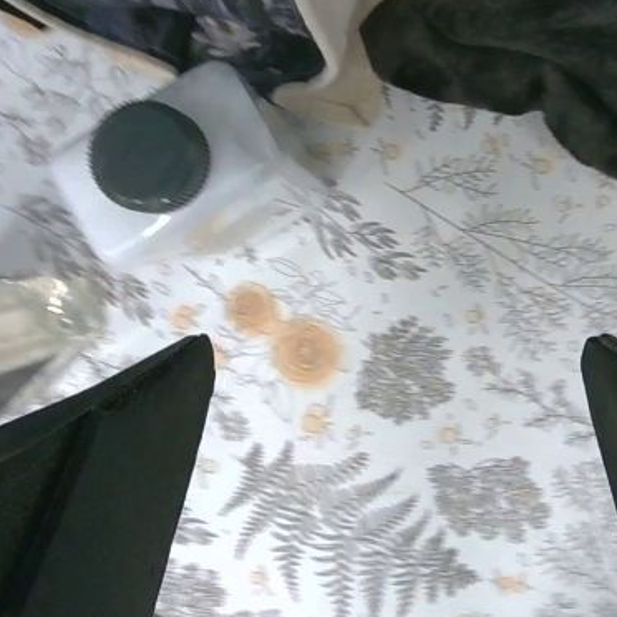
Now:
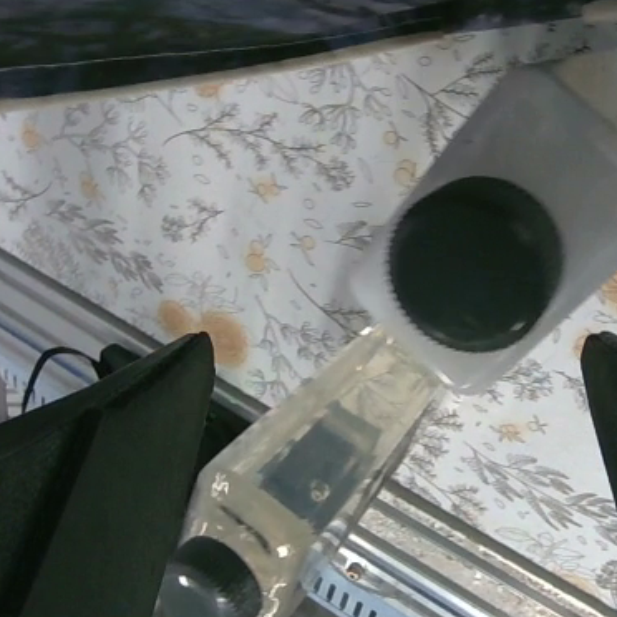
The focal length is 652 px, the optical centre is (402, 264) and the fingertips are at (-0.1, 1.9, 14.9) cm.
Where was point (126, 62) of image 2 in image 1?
out of view
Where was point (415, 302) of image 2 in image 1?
[104, 168]
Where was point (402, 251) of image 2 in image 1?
[105, 135]
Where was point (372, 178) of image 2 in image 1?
[69, 164]
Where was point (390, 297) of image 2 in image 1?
[82, 173]
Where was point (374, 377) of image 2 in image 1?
out of view
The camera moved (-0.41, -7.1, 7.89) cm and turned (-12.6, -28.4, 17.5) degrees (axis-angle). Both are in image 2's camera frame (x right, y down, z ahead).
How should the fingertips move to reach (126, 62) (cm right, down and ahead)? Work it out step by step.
In image 1: out of view, so can't triangulate
Depth by eye: about 14.7 cm
Right of the camera = (x - centre x) * depth / focal length = (126 - 402) * 14.7 / 652 = -6.2 cm
Down from the camera = (y - centre y) * depth / focal length = (62 - 264) * 14.7 / 652 = -4.6 cm
Offset = (right, down, depth) - fingertips = (-6.2, -4.6, 14.7) - (-0.1, 1.9, 14.9) = (-6.1, -6.5, -0.2) cm
Is that point where the fingertips would close? no
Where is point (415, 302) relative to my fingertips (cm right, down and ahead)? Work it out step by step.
In image 1: (104, 168)
Lens distortion: small
With the camera's turn undone = (104, 168) rotated by (12.6, 28.4, -17.5) degrees = (402, 74)
Parallax in y = 74 - 302 = -228 px
Pixels from centre = 74 - 264 = -190 px
Depth = (focal length * move down - pixels from centre * move ahead) / parallax = (652 * (-7.1) - (-190) * 7.89) / (-228) = (-4629.2 - (-1499.1)) / (-228) = -3130.1 / (-228) = 13.7 cm
Right of the camera = (x - centre x) * depth / focal length = (415 - 402) * 13.7 / 652 = 0.3 cm
Down from the camera = (y - centre y) * depth / focal length = (302 - 264) * 13.7 / 652 = 0.8 cm
Offset = (right, down, depth) - fingertips = (0.3, 0.8, 13.7) - (-0.1, 1.9, 14.9) = (0.4, -1.1, -1.2) cm
Is that point where the fingertips would close? maybe
